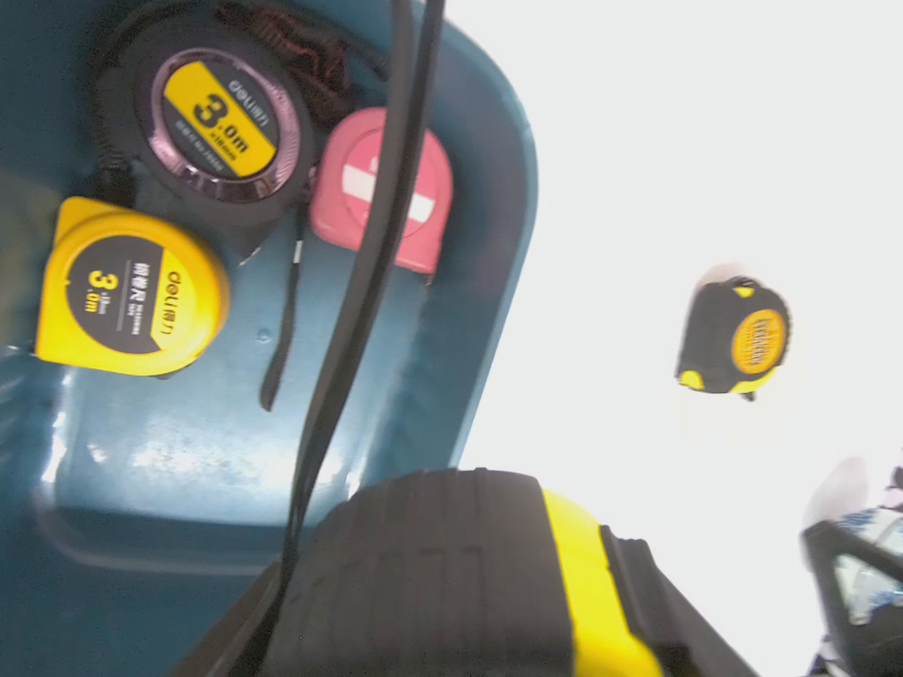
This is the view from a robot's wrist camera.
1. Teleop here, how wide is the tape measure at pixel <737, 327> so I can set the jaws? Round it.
Roughly 3 inches.
